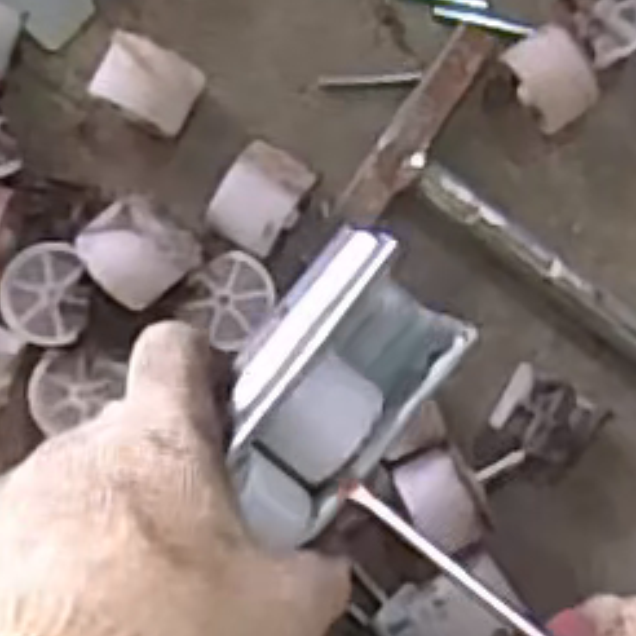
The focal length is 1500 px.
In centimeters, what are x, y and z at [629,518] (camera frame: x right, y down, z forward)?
(11.3, 7.2, 54.5)

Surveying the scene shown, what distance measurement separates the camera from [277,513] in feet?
1.467

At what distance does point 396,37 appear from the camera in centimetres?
54.9

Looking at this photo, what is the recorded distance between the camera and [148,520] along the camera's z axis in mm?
406

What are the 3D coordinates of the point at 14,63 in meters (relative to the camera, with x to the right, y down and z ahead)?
(-0.109, -0.092, 0.544)

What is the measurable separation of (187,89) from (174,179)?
1.52 inches

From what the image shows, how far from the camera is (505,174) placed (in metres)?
0.551

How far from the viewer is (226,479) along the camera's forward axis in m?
0.429

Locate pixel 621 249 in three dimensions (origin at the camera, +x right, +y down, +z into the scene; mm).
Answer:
(113, -25, 551)

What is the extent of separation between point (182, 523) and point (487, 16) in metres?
0.226

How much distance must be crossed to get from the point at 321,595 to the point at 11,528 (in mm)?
89

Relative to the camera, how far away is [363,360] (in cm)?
49.2

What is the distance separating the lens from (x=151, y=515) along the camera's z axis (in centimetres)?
40.6

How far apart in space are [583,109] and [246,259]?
0.430 ft

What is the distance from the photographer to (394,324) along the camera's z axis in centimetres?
49.2

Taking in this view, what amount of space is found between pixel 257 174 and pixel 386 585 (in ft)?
0.495

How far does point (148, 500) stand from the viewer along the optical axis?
409mm
